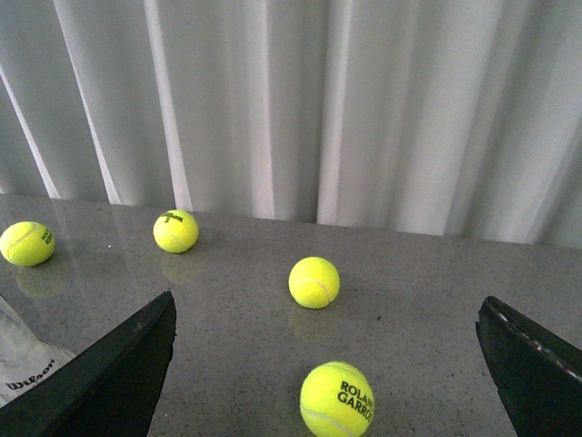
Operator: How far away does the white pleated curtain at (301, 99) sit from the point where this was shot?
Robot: 58.3 cm
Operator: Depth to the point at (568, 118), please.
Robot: 51.6 cm
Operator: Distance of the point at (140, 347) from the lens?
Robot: 7.9 cm
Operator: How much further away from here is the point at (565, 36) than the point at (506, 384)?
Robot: 39.2 cm
